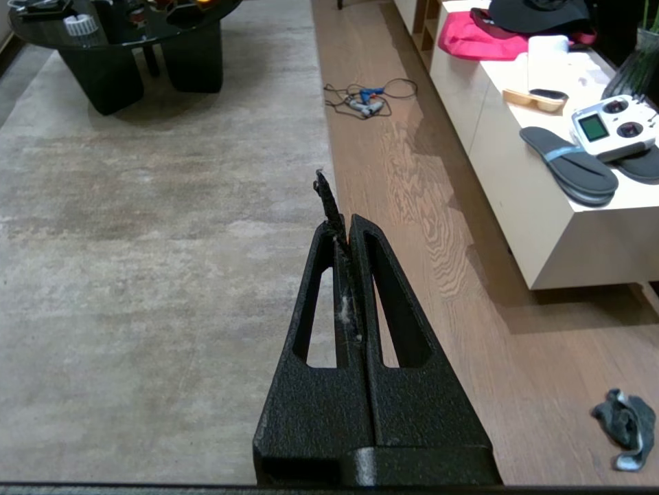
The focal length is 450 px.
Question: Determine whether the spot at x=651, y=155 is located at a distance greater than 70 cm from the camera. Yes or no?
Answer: Yes

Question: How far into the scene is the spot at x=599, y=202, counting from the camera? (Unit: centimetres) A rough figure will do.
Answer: 100 cm from the camera.

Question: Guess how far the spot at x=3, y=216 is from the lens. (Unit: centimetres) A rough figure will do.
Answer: The camera is 151 cm from the spot at x=3, y=216.

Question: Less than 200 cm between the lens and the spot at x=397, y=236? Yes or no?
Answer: Yes

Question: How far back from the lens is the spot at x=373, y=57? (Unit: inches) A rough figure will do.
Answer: The depth is 89 in.

